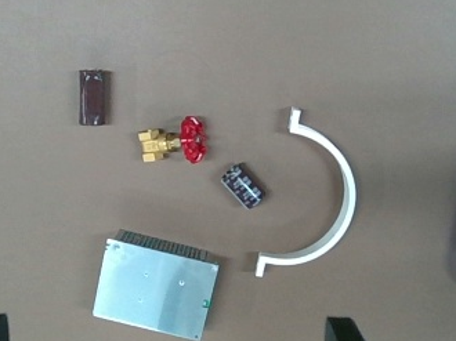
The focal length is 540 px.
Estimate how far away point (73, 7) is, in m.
0.602
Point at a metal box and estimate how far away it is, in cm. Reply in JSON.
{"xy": [158, 282], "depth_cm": 61.4}
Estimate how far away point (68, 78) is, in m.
0.617
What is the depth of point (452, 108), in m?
0.598
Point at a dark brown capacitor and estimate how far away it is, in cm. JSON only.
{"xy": [93, 79], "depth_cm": 59.3}
